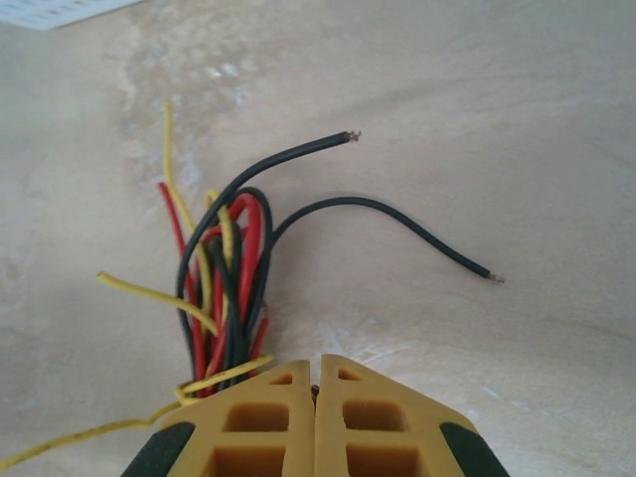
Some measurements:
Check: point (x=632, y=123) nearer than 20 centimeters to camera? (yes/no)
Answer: yes
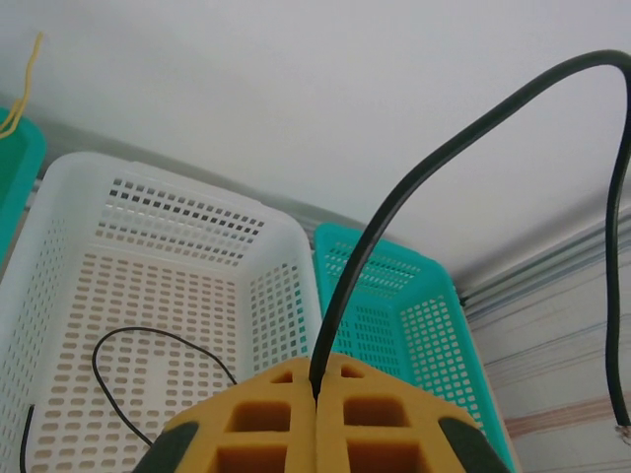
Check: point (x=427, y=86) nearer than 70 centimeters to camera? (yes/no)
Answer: yes
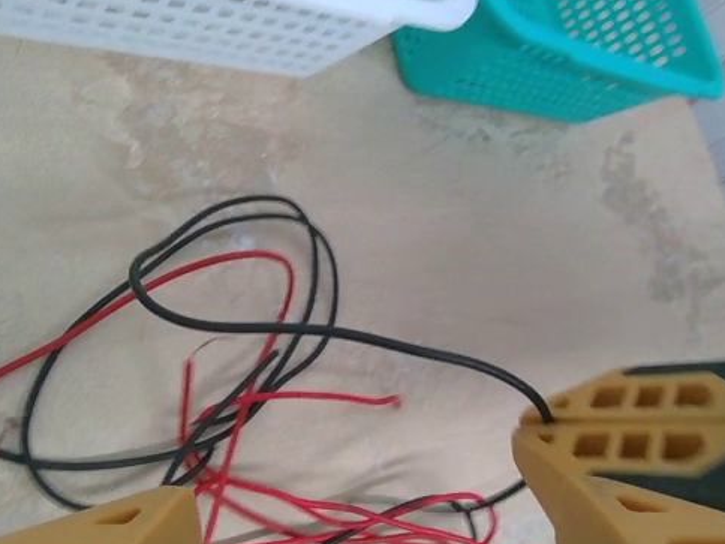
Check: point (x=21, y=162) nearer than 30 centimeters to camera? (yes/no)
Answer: yes
